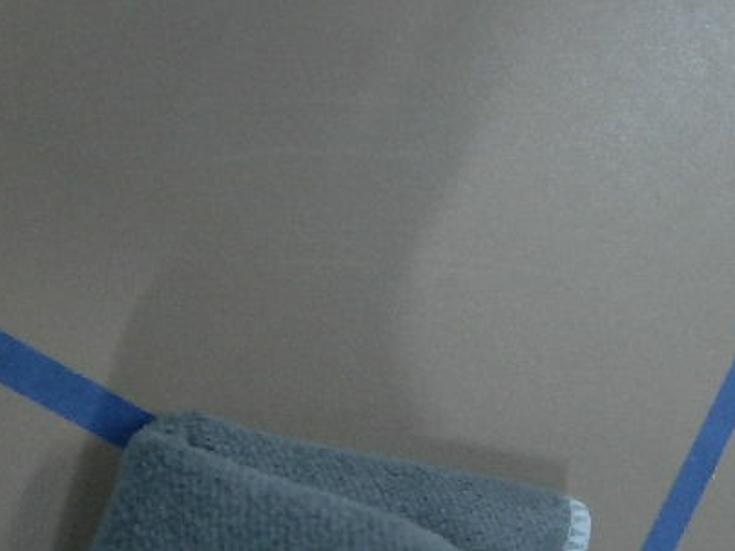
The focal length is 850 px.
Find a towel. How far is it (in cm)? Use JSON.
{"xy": [239, 535], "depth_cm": 18.3}
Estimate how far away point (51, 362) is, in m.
0.198
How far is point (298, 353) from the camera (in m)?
0.213
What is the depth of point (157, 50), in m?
0.205
